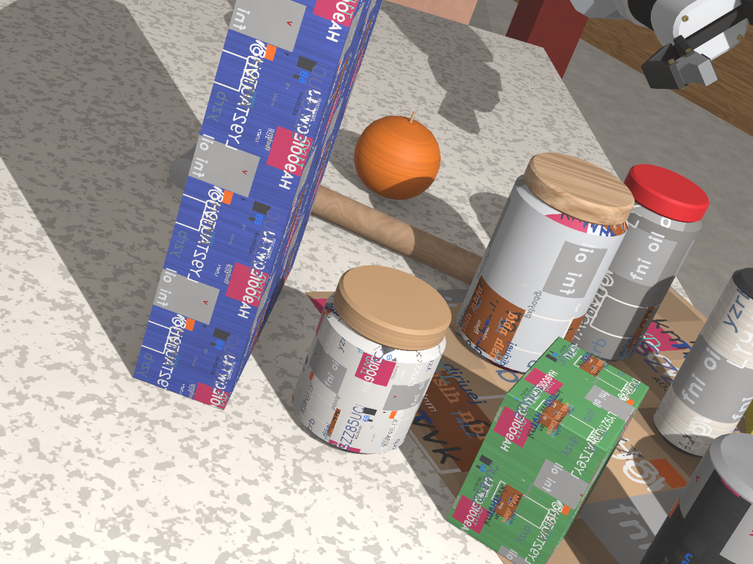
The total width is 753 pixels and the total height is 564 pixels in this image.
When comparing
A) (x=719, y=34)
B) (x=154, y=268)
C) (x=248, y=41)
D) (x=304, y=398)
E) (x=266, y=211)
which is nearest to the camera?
(x=248, y=41)

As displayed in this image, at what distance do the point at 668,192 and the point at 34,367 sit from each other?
0.46 metres

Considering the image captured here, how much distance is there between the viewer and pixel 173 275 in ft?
2.15

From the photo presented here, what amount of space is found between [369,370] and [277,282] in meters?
0.12

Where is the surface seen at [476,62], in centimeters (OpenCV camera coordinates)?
(12.4, -27.5, 144.3)

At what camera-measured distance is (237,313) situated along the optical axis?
2.170 feet

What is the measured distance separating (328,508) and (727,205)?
10.138ft

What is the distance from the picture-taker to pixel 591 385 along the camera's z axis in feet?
2.18

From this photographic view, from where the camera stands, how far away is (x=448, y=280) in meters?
0.93

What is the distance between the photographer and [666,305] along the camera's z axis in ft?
3.35

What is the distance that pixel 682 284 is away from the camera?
2913 mm

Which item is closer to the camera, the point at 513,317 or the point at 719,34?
the point at 513,317

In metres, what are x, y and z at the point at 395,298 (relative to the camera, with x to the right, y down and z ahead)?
(0.011, 0.010, 0.679)

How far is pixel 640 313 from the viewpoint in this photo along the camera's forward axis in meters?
0.87

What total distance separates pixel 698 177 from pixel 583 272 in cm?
301.0

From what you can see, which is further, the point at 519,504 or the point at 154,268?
the point at 154,268

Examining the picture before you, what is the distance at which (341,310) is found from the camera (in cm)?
66.7
